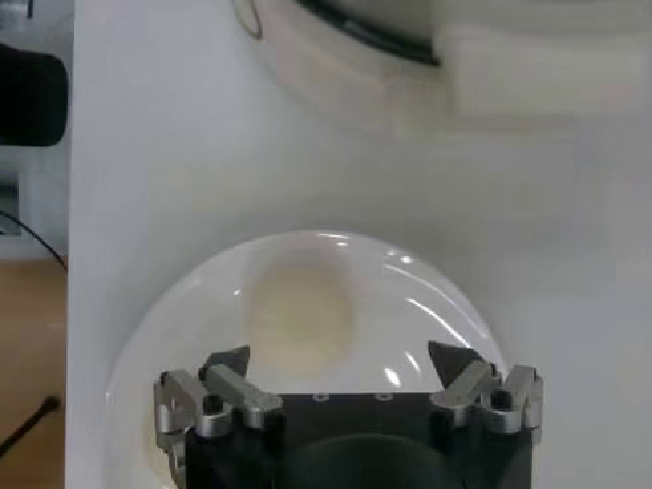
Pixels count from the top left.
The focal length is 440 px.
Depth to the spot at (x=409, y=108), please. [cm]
Approximately 35.6 cm.
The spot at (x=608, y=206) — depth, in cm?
About 37.1 cm.
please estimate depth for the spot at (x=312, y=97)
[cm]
34.9 cm or so.
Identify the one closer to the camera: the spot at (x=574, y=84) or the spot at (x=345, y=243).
Closer: the spot at (x=574, y=84)
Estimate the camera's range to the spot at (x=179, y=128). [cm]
Roughly 34.0 cm from the viewpoint.
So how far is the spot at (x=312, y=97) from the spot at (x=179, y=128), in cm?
Roughly 10.7 cm in a straight line.
